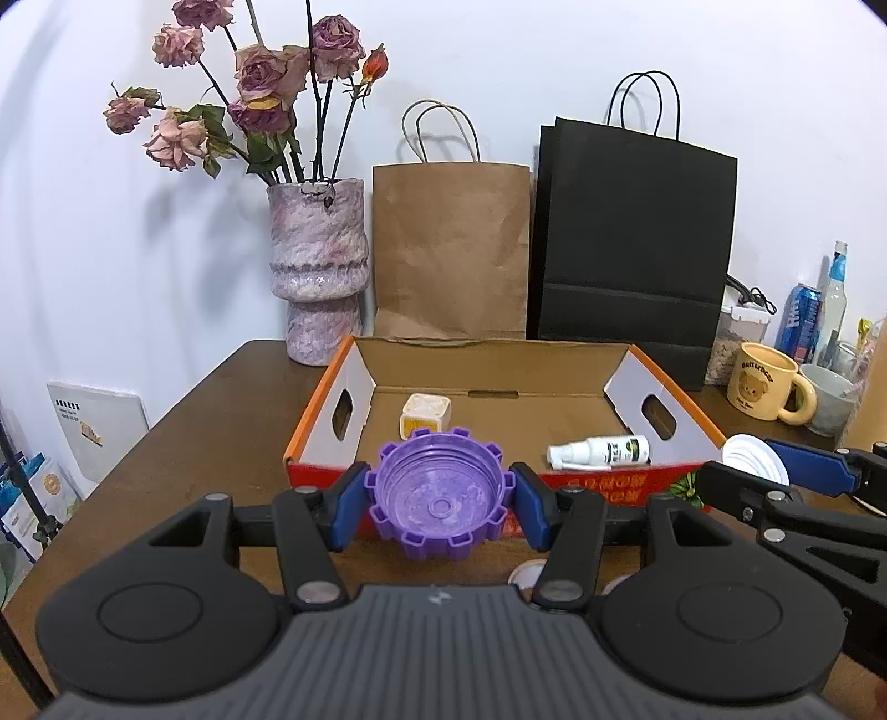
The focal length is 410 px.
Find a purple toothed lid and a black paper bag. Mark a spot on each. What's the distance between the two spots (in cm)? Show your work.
Purple toothed lid: pixel (442, 490), depth ≈ 14.8 cm
Black paper bag: pixel (632, 229), depth ≈ 44.7 cm
Offset in the image plane ≈ 31.9 cm
Depth offset = 44.7 - 14.8 = 29.9 cm
Distance = √(offset in the image plane² + depth offset²) = √(31.9² + 29.9²) = 43.7 cm
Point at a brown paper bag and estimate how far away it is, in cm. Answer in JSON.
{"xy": [450, 226], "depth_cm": 51.5}
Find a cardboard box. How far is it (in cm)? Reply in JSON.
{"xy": [528, 396], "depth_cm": 49.1}
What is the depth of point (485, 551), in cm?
28.0
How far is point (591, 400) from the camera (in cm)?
48.5
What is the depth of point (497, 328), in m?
0.549
